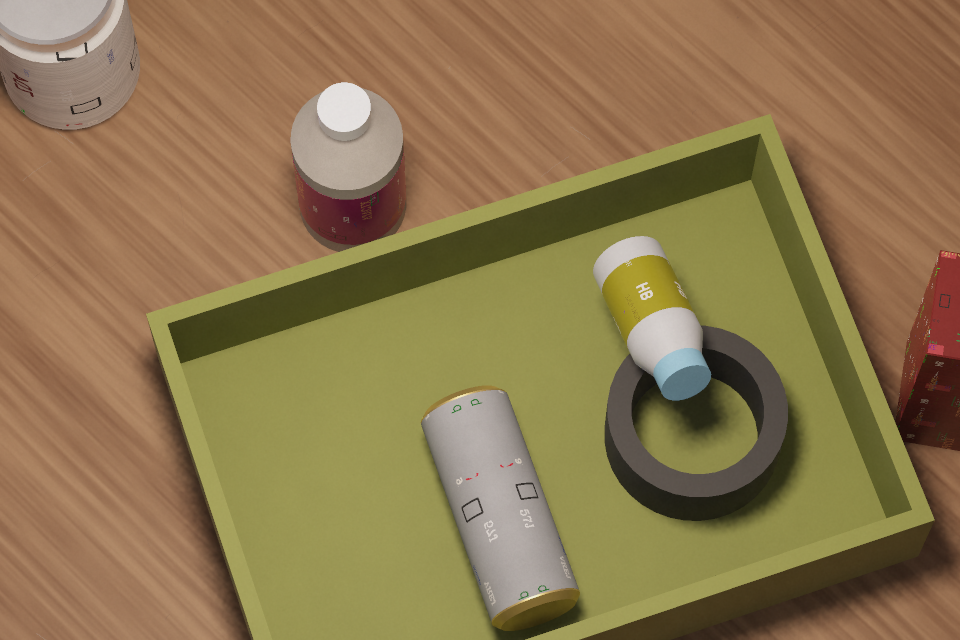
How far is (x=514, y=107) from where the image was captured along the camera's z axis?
204.9 cm

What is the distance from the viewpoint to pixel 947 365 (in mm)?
1843

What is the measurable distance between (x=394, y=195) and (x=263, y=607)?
0.250m

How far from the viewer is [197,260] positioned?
6.613ft

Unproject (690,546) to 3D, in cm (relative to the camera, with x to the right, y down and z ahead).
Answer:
(12.2, 13.1, 195.4)

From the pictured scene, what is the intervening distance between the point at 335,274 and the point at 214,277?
0.104 metres

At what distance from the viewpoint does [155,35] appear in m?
2.065

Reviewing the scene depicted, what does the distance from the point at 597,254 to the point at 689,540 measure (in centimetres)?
18.4

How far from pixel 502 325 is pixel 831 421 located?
20.2 cm

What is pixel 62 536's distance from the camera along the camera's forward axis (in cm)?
195.8

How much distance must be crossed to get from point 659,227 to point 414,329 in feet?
0.524

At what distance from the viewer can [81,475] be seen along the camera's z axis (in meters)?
1.971

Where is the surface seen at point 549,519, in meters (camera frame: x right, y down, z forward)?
(0.039, 0.113, 1.918)

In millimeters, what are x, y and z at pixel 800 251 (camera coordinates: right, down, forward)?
(186, -40, 1958)

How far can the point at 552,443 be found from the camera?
1974 millimetres

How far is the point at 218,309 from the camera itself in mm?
1929

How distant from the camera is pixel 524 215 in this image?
1956 millimetres

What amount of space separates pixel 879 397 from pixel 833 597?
0.124 meters
